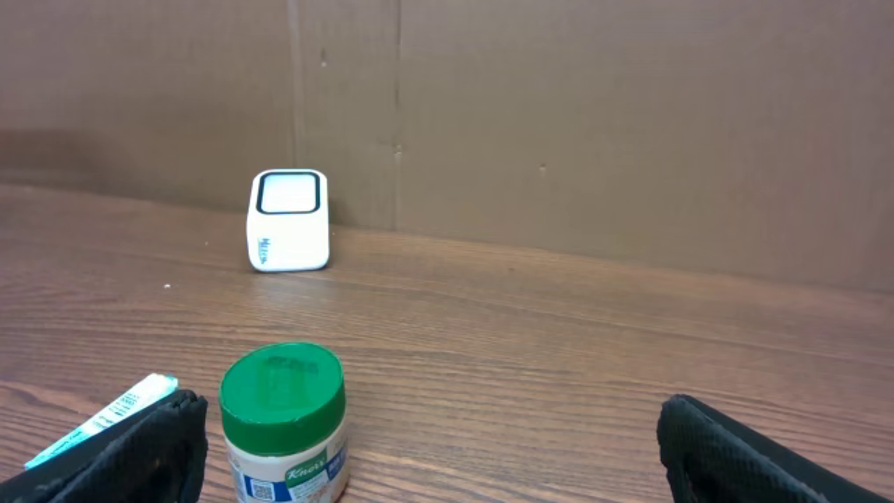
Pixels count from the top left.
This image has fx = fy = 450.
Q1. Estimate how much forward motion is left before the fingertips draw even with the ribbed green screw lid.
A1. 12.2 cm

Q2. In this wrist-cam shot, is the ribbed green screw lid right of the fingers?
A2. no

